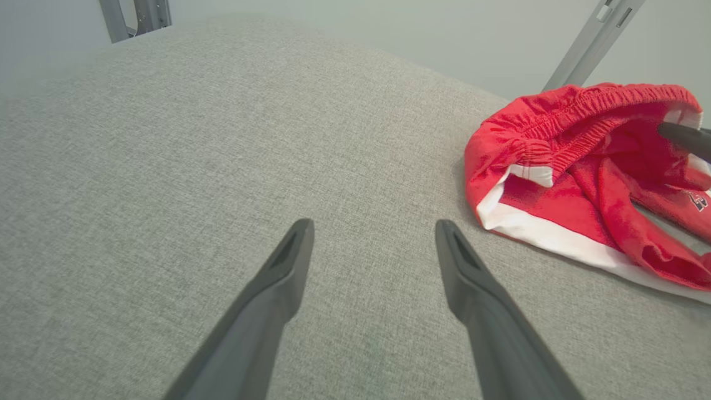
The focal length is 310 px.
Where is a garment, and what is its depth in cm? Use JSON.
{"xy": [596, 185], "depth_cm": 23.4}
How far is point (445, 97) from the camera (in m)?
0.321
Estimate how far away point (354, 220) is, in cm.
17.9
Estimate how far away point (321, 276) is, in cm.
15.4
